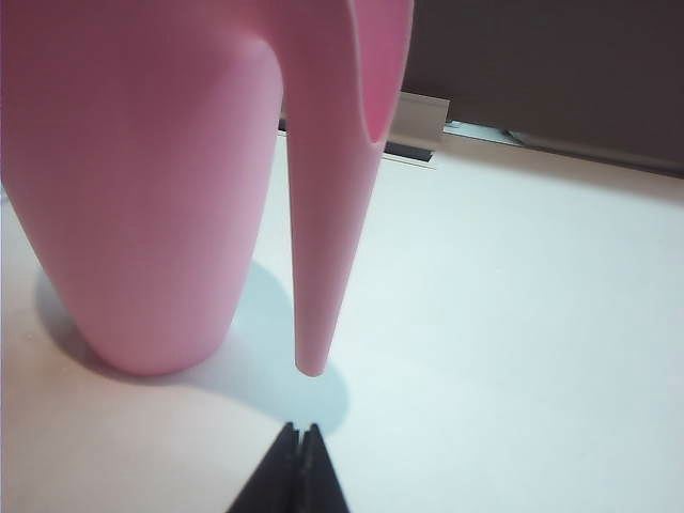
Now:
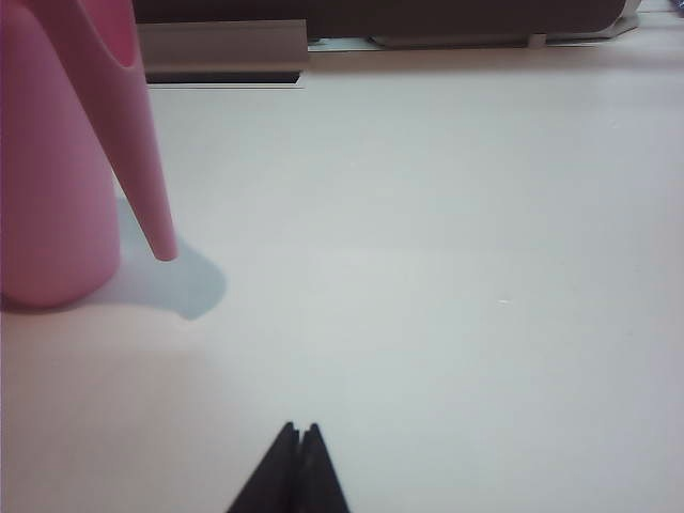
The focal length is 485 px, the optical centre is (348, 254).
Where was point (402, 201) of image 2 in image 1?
[564, 339]
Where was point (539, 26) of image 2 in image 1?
out of view
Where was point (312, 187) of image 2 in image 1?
[450, 291]
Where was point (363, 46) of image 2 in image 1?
[498, 138]
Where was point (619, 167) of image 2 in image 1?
out of view
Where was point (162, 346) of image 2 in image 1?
hidden
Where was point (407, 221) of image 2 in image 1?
[575, 371]
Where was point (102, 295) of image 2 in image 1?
[200, 374]
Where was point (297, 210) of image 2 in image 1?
[434, 317]
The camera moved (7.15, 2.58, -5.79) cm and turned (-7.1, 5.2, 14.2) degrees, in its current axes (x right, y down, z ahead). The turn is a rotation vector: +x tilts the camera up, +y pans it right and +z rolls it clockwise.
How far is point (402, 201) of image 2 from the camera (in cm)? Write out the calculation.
In image 1: (564, 339)
Lens distortion: small
Without the rotation = (564, 339) rotated by (7.1, -5.2, -14.2) degrees = (518, 229)
Disparity in x = 518 - 402 = 116 px
Pixels from centre = 518 - 348 = 170 px
Depth = (focal length * move right - pixels from centre * move ahead) / disparity = (485 * 7.15 - 170 * (-5.79)) / 116 = (3467.75 - (-984.3)) / 116 = 4452.05 / 116 = 38.4 cm
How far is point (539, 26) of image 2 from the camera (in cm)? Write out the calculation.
In image 1: out of view, so can't triangulate
Estimated depth: about 68.4 cm
